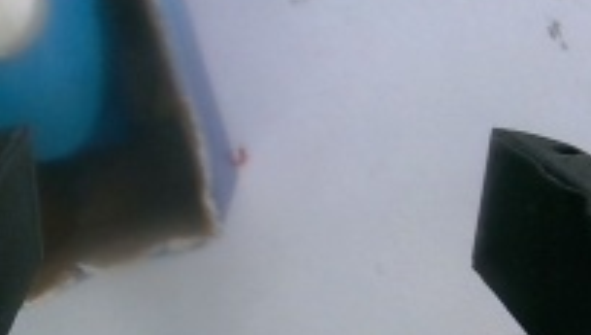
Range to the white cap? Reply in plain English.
I'd say 16.2cm.
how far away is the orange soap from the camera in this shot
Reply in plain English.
I can't see the orange soap here.
